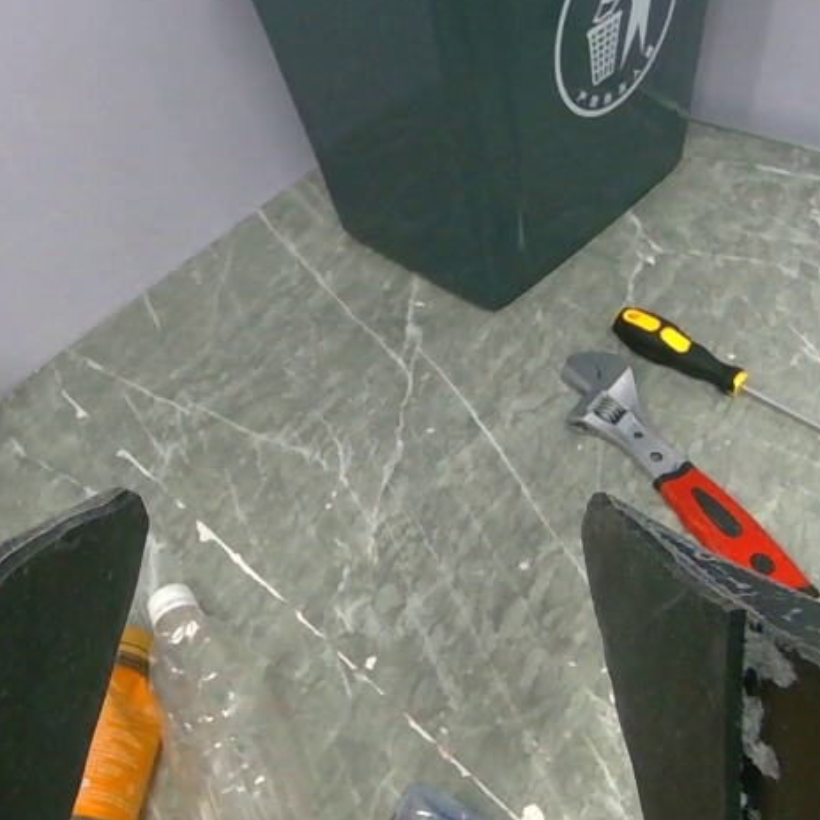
Tell me which way, left or right, the TCP should go for the dark green bin near <495, 98>. Right.
Tell me which way, left or right, the TCP should go for the bottle near <235, 751>. Left.
how far in front of the tool tip is the dark green bin near <495, 98>, along the approach
Use inches. A rough figure will do. 15 inches.
